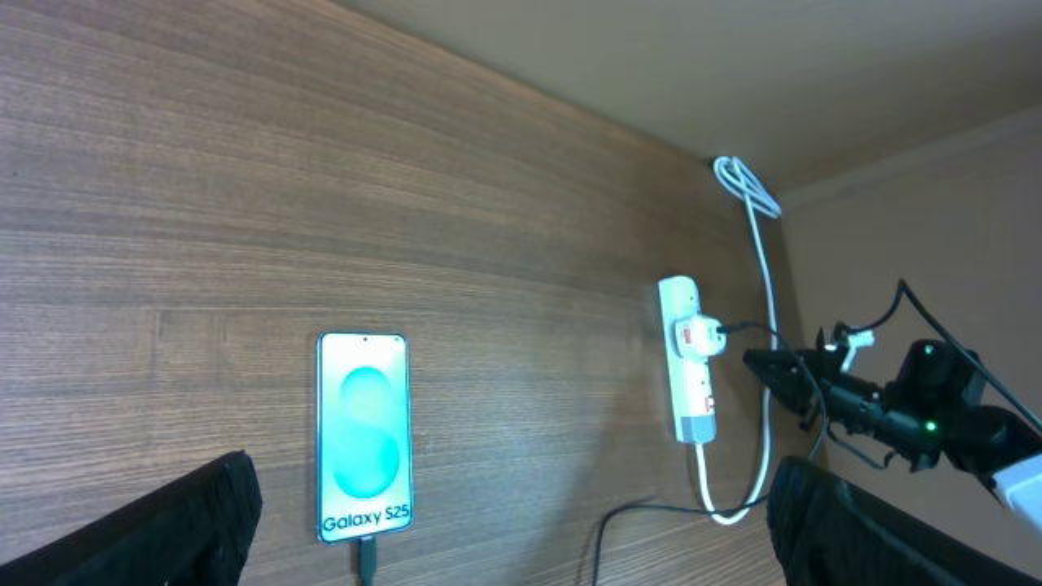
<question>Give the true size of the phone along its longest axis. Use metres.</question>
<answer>0.142</answer>
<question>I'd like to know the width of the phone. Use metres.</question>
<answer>0.067</answer>
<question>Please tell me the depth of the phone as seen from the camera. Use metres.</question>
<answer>0.383</answer>
